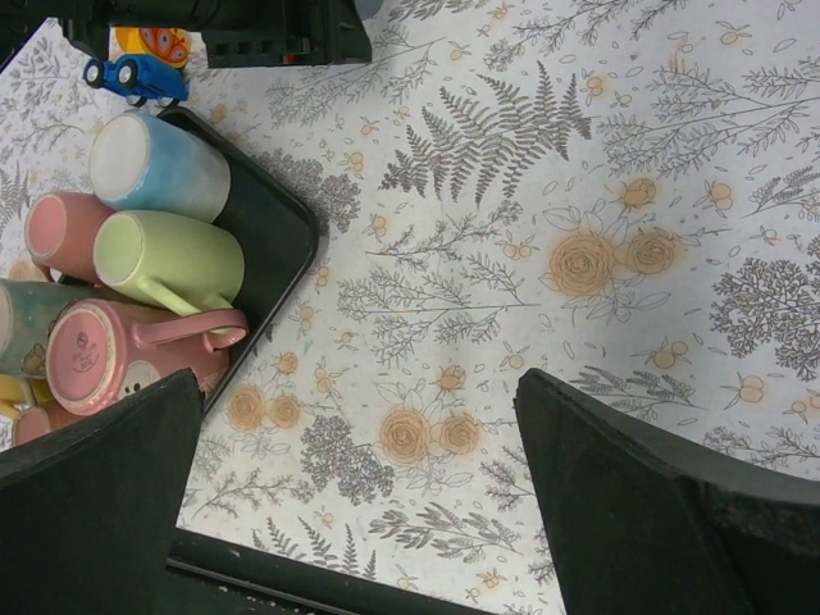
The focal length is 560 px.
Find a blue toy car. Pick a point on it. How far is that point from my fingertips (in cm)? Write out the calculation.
Where the fingertips would meet: at (357, 382), depth ≈ 14.9 cm
Blue toy car: at (137, 77), depth ≈ 50.1 cm
Forward = object depth - fingertip depth = 50.1 - 14.9 = 35.2 cm
Right of the fingertips ≈ -20.2 cm
Down from the fingertips ≈ -23.3 cm
Distance = √(forward² + right² + down²) = √(35.2² + (-20.2)² + (-23.3)²) = 46.8 cm
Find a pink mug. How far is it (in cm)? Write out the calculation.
Pixel: (65, 217)
Edges: (65, 273), (70, 192)
Span in pixels = √((70 - 65)² + (273 - 192)²) = 81 px
True span ≈ 6.7 cm
Distance = focal length × true span / span in pixels = 560 × 6.7 / 81 = 46.3 cm
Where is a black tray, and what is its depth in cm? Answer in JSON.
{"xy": [269, 221], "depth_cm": 48.2}
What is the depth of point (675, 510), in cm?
7.3
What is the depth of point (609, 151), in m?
0.364
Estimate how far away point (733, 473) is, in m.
0.077
